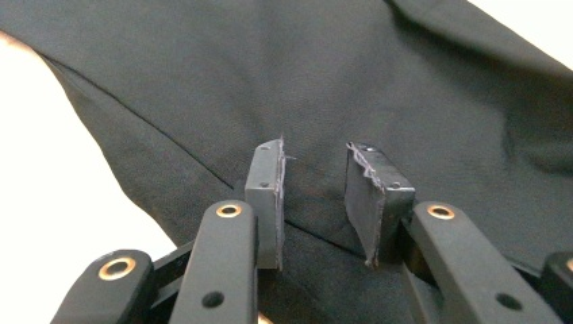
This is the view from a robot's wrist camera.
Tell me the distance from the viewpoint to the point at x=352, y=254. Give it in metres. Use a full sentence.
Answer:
From the viewpoint of this photo, the point at x=352, y=254 is 0.120 m away.
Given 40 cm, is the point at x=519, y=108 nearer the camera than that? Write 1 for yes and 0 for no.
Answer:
1
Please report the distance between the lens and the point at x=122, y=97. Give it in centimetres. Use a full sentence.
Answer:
The camera is separated from the point at x=122, y=97 by 15.3 cm.
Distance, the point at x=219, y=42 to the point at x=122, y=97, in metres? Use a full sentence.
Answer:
The distance of the point at x=219, y=42 from the point at x=122, y=97 is about 0.064 m.
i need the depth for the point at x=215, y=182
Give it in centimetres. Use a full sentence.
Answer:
In this image, the depth of the point at x=215, y=182 is roughly 13.5 cm.
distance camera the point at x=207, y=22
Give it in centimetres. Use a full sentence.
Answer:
The depth of the point at x=207, y=22 is 18.0 cm.
